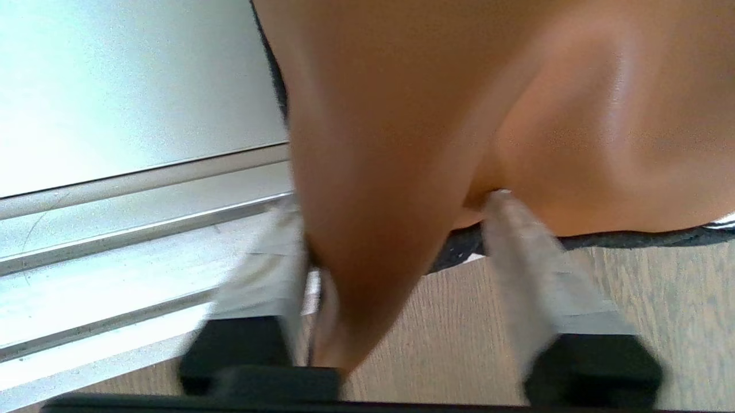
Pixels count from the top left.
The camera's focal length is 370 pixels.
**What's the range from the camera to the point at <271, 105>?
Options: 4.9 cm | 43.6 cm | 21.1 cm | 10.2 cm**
21.1 cm

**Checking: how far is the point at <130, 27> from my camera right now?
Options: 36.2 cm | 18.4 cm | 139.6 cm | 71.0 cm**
18.4 cm

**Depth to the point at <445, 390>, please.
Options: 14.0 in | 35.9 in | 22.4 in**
14.0 in

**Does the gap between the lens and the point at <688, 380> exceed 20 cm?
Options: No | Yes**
Yes

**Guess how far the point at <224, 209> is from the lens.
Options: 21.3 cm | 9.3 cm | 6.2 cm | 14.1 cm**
21.3 cm

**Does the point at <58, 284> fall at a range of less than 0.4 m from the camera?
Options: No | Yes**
Yes

